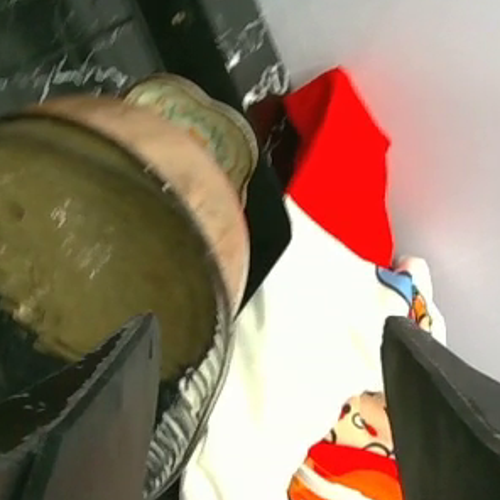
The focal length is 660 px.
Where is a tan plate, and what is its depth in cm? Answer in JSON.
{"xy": [215, 125], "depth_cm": 36.1}
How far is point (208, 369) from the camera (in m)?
0.264
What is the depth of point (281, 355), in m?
0.451
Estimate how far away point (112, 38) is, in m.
0.417
